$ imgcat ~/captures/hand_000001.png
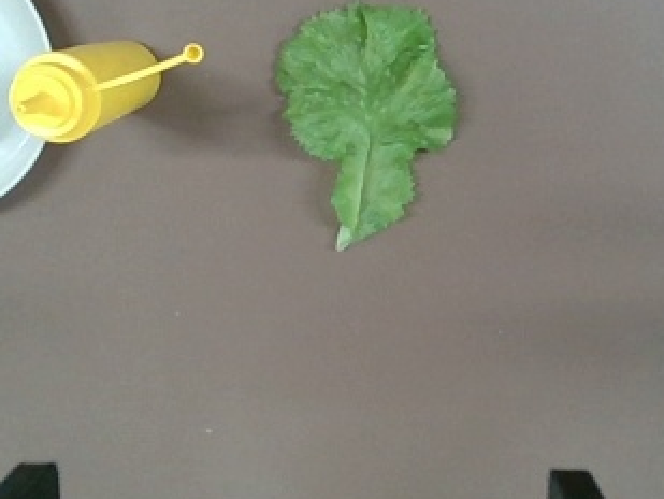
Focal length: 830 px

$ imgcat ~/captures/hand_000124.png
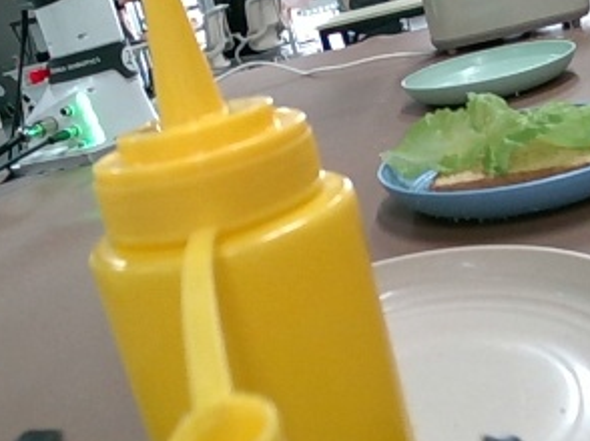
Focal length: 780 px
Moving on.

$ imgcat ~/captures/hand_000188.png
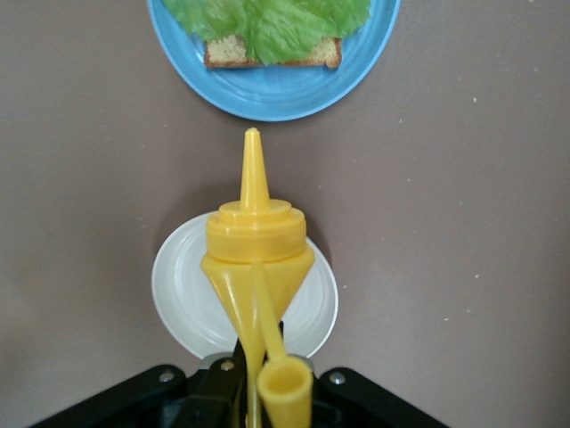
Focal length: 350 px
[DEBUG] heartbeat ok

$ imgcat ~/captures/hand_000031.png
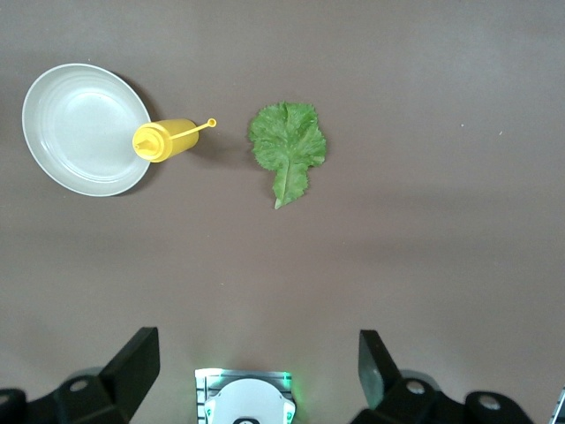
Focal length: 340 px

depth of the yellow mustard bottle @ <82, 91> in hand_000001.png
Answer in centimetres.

It's about 42.4 centimetres away.

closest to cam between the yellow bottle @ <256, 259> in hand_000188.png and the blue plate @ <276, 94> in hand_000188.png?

the yellow bottle

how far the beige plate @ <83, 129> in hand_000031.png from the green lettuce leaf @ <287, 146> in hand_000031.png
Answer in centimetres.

I'd say 32.5 centimetres.

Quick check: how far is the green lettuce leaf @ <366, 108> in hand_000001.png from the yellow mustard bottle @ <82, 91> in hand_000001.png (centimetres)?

About 19.9 centimetres, straight-line.

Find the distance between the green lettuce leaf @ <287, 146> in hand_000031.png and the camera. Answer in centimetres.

I'd say 53.3 centimetres.

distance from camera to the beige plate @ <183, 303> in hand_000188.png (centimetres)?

The camera is 39.6 centimetres from the beige plate @ <183, 303> in hand_000188.png.

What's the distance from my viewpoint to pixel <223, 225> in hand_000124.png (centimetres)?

Around 11.3 centimetres.

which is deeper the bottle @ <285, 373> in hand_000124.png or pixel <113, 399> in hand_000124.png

Farther: pixel <113, 399> in hand_000124.png

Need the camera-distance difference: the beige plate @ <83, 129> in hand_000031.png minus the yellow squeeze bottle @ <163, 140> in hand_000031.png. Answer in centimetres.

Roughly 13.8 centimetres farther from the camera.

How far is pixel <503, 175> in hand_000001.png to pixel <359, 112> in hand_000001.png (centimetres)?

Looks like 11.3 centimetres.

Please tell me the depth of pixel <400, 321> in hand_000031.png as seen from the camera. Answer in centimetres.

Close to 64.9 centimetres.

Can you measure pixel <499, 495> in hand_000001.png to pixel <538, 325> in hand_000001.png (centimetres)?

Looks like 14.4 centimetres.

